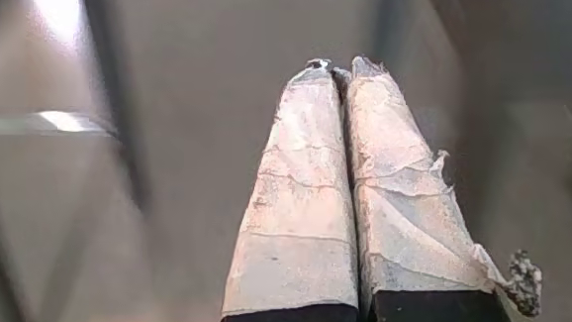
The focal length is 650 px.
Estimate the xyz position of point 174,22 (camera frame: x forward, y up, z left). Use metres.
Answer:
(1.582, 0.348, 0.278)

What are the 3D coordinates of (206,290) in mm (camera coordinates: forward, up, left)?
(1003, -199, 123)

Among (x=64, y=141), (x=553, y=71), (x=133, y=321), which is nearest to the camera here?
(x=553, y=71)

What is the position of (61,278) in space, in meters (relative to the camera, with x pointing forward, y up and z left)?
(1.007, -0.183, 0.349)

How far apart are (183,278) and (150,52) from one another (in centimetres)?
66.0

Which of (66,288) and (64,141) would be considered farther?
(64,141)

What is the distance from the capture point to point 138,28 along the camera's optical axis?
1558mm

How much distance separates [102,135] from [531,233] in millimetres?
814

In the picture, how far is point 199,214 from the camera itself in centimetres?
111.1

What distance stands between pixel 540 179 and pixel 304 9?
74.9 cm

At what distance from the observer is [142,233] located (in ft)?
3.538

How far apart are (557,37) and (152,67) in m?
1.121

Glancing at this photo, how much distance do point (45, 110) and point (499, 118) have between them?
3.471 feet

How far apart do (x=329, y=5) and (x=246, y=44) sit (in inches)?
11.10

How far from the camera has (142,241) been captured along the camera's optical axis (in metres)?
1.064

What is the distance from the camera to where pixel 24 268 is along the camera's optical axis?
40.28 inches

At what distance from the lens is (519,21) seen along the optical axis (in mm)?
425

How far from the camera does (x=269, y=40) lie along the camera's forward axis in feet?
5.019

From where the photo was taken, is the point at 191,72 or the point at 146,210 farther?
the point at 191,72

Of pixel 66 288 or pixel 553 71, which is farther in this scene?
pixel 66 288

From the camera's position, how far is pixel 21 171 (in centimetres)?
117.7

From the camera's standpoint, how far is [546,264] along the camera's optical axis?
105.0 cm

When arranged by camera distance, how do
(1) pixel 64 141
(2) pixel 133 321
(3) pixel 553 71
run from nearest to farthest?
(3) pixel 553 71 → (2) pixel 133 321 → (1) pixel 64 141
